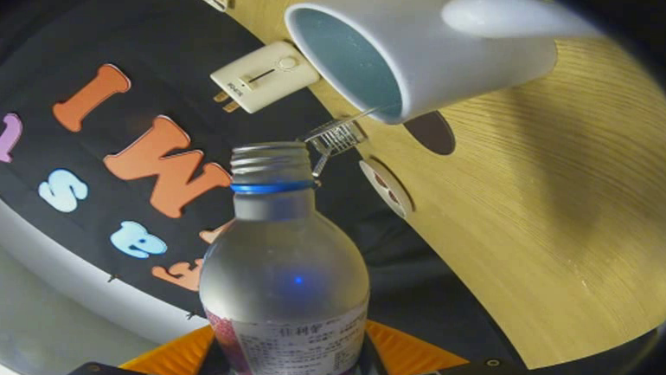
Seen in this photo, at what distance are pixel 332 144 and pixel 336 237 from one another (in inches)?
23.05

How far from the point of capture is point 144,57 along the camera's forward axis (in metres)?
0.587

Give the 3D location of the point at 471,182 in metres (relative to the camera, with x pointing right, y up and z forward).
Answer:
(0.166, 0.012, 0.311)

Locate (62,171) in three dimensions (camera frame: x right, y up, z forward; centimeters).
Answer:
(-86.9, 10.6, 61.6)

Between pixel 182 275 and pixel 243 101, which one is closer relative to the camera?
pixel 243 101

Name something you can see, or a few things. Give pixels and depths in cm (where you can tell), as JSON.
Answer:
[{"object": "table", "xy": [588, 246]}, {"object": "bottle", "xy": [286, 281], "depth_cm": 8.4}, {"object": "cup", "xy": [424, 47]}]

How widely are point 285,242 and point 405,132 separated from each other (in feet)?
1.174

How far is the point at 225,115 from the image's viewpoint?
2.518ft

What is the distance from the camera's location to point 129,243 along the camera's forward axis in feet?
2.766

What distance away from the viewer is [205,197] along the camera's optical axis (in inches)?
34.40

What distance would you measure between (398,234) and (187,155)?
91.5cm

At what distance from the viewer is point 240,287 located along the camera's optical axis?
0.082 metres

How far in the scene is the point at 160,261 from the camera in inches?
36.59

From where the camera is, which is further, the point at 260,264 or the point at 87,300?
the point at 87,300

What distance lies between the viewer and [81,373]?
0.146ft

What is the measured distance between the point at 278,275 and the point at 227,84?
1.439 feet

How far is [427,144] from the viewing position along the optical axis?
362 mm

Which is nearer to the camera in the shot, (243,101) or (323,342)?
(323,342)
